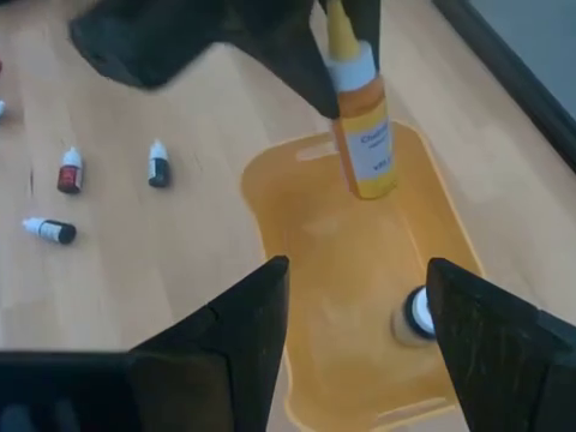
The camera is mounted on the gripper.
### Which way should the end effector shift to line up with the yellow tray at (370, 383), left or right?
right

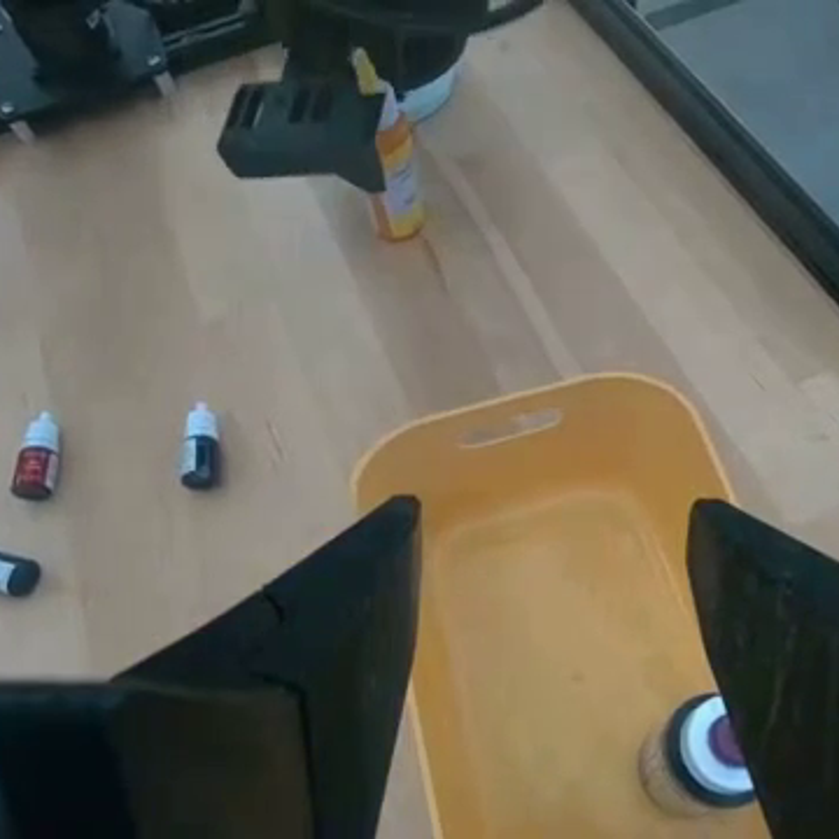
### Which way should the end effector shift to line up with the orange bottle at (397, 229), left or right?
left

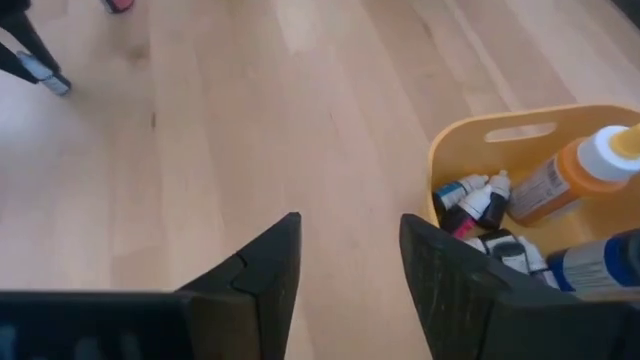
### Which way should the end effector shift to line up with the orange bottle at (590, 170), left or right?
right

